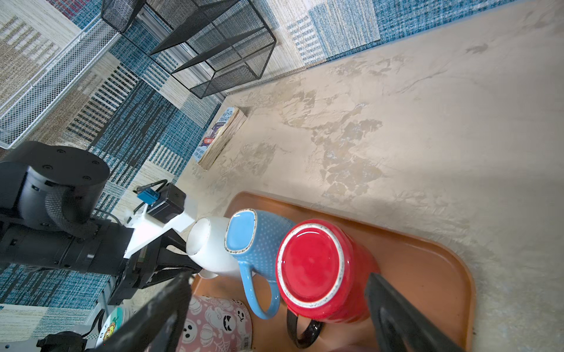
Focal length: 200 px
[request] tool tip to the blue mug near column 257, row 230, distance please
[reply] I estimate 12.7cm.
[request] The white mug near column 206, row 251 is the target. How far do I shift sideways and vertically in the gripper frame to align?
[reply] It's 9.1cm left and 11.3cm down in the gripper's frame.
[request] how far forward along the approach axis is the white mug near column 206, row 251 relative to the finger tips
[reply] About 12.7cm along the axis.
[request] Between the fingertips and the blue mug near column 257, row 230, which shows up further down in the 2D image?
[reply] The fingertips are further down in the 2D image.
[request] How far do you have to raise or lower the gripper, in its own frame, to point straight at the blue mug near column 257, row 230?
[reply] The TCP, moving up or down in the end effector's frame to center on the blue mug near column 257, row 230, needs to go 6.4cm down.
